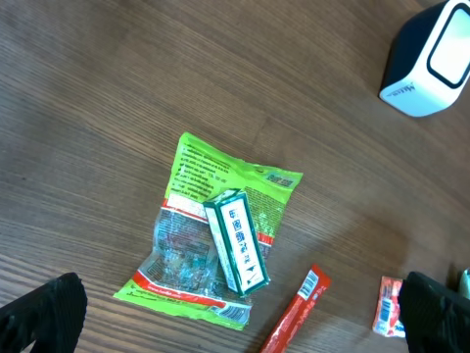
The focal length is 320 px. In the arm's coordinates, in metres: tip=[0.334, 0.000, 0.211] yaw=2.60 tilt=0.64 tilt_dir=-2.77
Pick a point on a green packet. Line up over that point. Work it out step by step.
Green packet: at (177, 284)
Where the gripper would land: (143, 219)
Gap right in the image ≈ 0.027 m
Gap up in the image ≈ -0.056 m
Image right, in the arm's axes = (cos(yaw), sin(yaw)) = (cos(2.60), sin(2.60)) = (-0.857, 0.516)
Image up, in the arm's axes = (-sin(yaw), cos(yaw)) = (-0.516, -0.857)
Move = gap right × image right + gap up × image up = 0.027 × (-0.857, 0.516) + (-0.056) × (-0.516, -0.857) = (0.006, 0.062) m
Target = tip + move = (0.334, 0.000) + (0.006, 0.062) = (0.340, 0.062) m
Length of the move = √(0.006² + 0.062²) = 0.062 m
Lined up before moving (within 0.02 m)? 0.062 ≥ 0.02, so no
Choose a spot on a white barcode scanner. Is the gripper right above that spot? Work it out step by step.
White barcode scanner: at (443, 38)
Where the gripper would land: (143, 219)
Gap right in the image ≈ 0.325 m
Gap up in the image ≈ 0.209 m
Image right, in the arm's axes = (cos(yaw), sin(yaw)) = (cos(2.60), sin(2.60)) = (-0.857, 0.516)
Image up, in the arm's axes = (-sin(yaw), cos(yaw)) = (-0.516, -0.857)
Move = gap right × image right + gap up × image up = 0.325 × (-0.857, 0.516) + 0.209 × (-0.516, -0.857) = (-0.386, -0.011) m
Target = tip + move = (0.334, 0.000) + (-0.386, -0.011) = (-0.052, -0.011) m
Length of the move = √((-0.386)² + (-0.011)²) = 0.386 m
Lined up (within 0.02 m)? 0.386 ≥ 0.02, so no
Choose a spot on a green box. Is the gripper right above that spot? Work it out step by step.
Green box: at (227, 209)
Where the gripper would land: (143, 219)
Gap right in the image ≈ 0.065 m
Gap up in the image ≈ 0.011 m
Image right, in the arm's axes = (cos(yaw), sin(yaw)) = (cos(2.60), sin(2.60)) = (-0.857, 0.516)
Image up, in the arm's axes = (-sin(yaw), cos(yaw)) = (-0.516, -0.857)
Move = gap right × image right + gap up × image up = 0.065 × (-0.857, 0.516) + 0.011 × (-0.516, -0.857) = (-0.061, 0.024) m
Target = tip + move = (0.334, 0.000) + (-0.061, 0.024) = (0.273, 0.024) m
Length of the move = √((-0.061)² + 0.024²) = 0.066 m
Lined up (within 0.02 m)? 0.066 ≥ 0.02, so no
